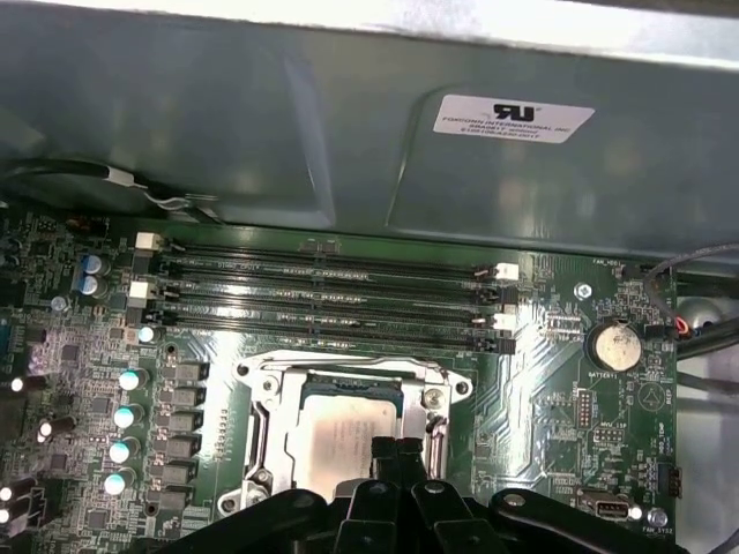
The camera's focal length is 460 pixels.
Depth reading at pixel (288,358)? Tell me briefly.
Maybe 196 millimetres.
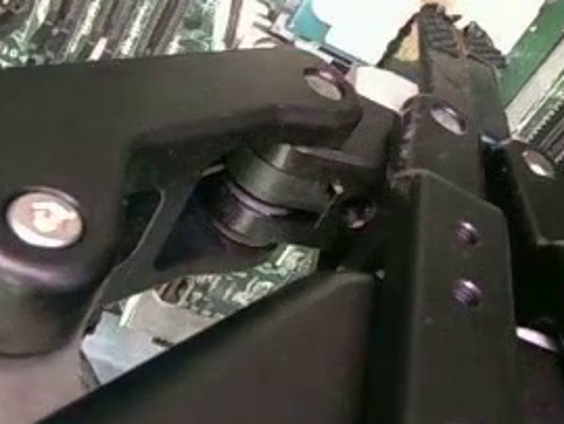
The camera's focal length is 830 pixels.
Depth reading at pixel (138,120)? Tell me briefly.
Maybe 89 millimetres.
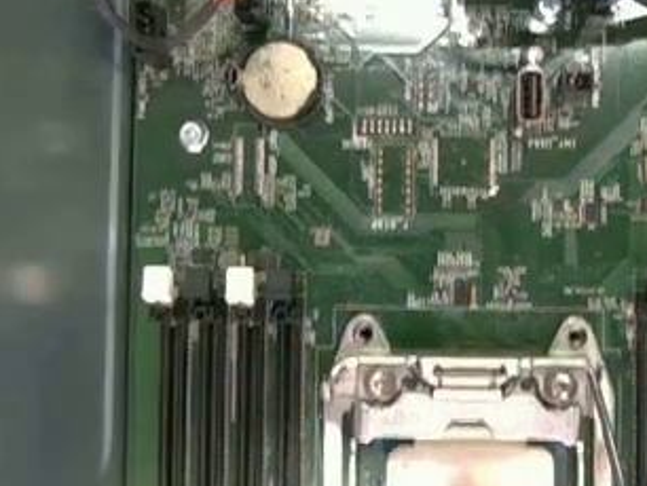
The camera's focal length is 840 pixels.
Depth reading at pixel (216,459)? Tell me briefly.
Maybe 223 millimetres.
